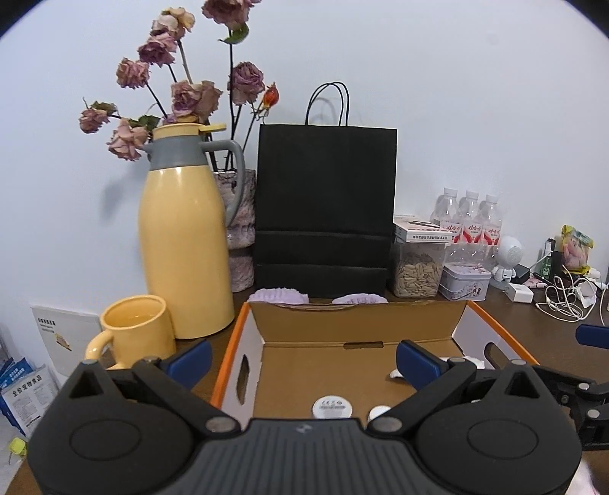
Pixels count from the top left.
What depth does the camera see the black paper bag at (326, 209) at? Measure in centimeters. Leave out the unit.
50.0
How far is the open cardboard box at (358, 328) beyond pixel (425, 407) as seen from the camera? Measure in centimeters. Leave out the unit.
31.8
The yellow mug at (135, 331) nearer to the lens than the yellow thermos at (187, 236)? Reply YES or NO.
YES.
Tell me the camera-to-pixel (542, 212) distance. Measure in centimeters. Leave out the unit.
58.3
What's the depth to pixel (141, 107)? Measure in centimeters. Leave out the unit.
51.2
